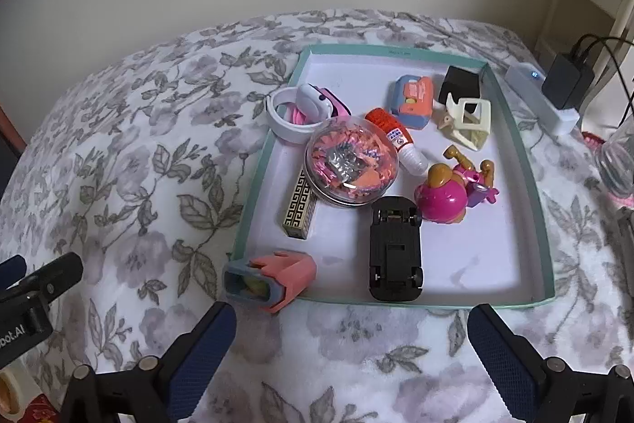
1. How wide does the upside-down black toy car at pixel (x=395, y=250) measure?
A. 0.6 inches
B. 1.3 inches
B.
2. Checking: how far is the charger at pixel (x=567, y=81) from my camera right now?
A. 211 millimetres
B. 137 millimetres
A.
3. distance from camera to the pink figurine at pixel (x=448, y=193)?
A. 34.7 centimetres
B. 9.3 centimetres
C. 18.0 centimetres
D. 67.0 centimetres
C.
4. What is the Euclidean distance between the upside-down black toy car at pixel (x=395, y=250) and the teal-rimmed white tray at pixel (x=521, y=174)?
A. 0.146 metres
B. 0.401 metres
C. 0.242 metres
A.
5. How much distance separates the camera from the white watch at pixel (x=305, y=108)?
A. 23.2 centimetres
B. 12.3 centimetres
A.
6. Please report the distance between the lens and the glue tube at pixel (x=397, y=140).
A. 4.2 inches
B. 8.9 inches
B.
